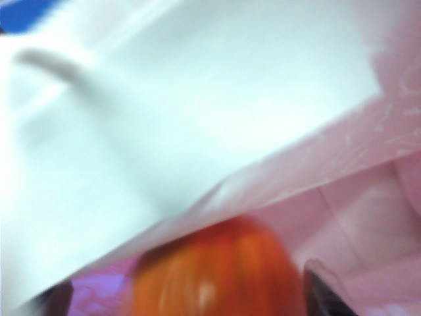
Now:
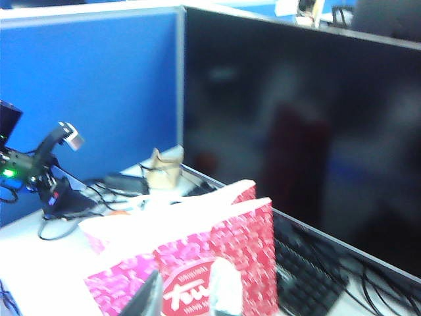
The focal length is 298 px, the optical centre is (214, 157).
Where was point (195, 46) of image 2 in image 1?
out of view
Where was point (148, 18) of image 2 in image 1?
out of view
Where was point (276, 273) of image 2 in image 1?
out of view
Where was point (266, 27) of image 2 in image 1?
out of view
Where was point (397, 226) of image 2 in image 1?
out of view
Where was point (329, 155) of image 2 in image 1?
out of view
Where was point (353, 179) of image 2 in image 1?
out of view
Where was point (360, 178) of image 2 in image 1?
out of view
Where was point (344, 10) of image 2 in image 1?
out of view
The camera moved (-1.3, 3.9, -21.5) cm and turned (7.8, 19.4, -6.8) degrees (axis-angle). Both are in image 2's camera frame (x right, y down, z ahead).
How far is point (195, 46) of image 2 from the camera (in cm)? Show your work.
In image 1: out of view, so can't triangulate
Estimated depth ≈ 55.5 cm
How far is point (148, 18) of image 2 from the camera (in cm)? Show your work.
In image 1: out of view, so can't triangulate
Estimated depth ≈ 76.5 cm
